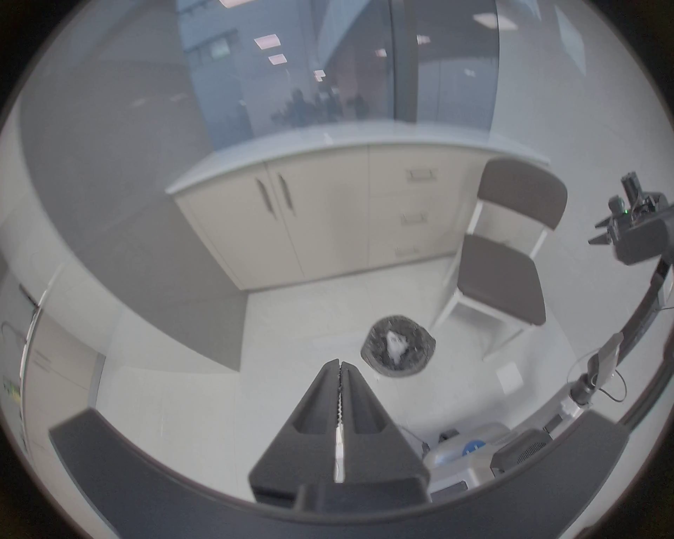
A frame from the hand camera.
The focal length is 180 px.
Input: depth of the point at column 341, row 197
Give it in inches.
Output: 28.1 in
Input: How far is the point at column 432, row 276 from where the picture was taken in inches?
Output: 43.9 in
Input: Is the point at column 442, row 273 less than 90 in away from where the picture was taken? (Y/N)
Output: Y
